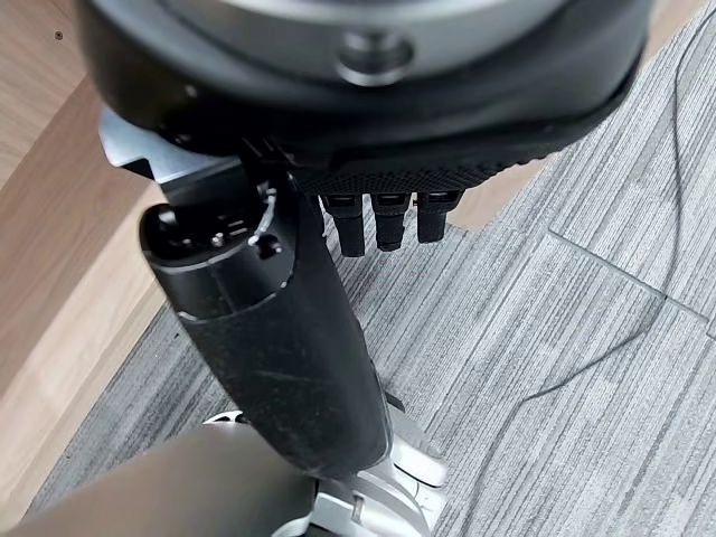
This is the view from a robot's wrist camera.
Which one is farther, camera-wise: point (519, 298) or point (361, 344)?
Point (519, 298).
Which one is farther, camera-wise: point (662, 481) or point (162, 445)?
Point (662, 481).
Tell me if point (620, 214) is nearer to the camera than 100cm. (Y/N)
Y.
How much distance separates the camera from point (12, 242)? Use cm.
50.5cm.
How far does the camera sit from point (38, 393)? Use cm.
47.9cm.
